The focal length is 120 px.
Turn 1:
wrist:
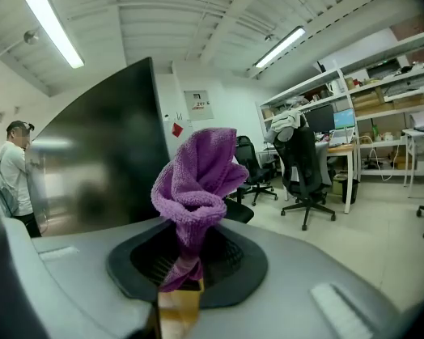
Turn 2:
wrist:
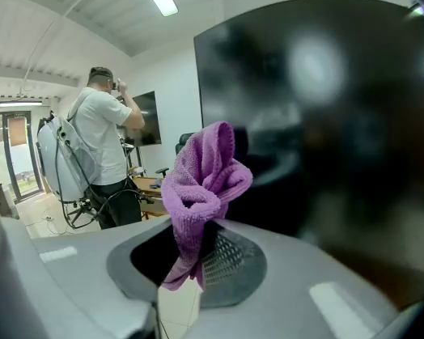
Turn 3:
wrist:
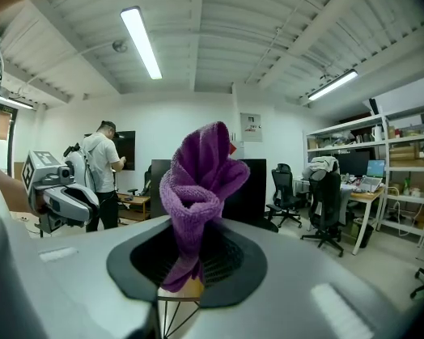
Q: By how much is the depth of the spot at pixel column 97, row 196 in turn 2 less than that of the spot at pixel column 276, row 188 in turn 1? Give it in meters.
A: 1.70m
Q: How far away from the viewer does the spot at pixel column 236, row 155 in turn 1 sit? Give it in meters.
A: 2.02m
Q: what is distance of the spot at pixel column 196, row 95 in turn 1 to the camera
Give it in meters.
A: 1.89m
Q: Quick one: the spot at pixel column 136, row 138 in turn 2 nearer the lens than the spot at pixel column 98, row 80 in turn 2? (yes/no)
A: no
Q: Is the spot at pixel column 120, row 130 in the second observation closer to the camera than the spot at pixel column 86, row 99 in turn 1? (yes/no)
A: no
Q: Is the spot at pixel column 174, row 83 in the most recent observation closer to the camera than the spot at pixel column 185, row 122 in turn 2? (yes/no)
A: no
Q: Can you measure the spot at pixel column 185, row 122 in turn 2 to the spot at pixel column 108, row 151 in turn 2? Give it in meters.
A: 1.31m
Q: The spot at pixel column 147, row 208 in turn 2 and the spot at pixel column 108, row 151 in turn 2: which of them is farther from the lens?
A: the spot at pixel column 147, row 208 in turn 2
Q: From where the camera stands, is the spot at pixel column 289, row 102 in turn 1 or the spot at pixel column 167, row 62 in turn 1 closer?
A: the spot at pixel column 167, row 62 in turn 1
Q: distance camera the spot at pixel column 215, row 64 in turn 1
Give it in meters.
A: 2.13m
